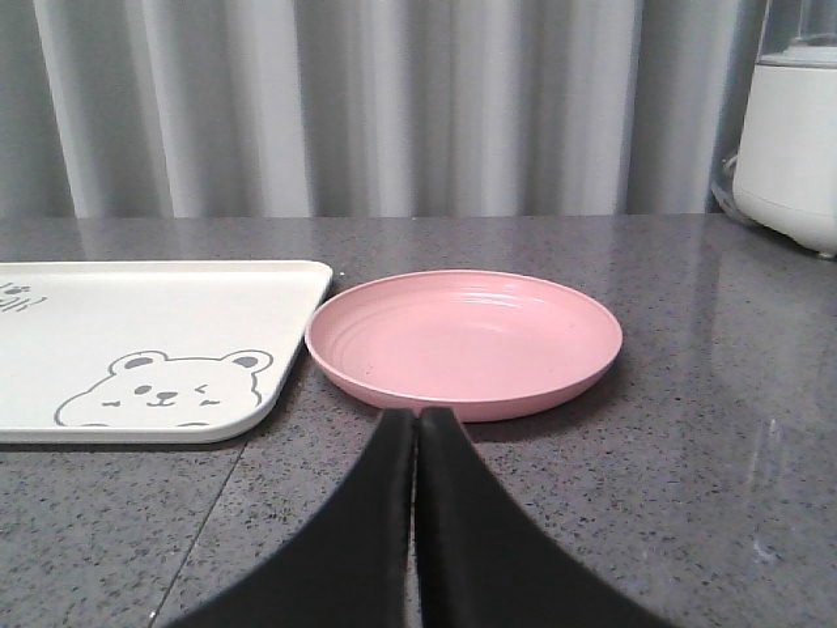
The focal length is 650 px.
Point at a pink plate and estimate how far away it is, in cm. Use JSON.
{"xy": [487, 346], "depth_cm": 42.9}
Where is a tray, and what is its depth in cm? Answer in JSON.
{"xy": [123, 352], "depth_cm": 43.4}
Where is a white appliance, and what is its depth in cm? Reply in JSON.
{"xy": [786, 169], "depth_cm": 59.0}
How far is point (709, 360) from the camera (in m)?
0.416
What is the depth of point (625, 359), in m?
0.420
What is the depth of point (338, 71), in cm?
75.0
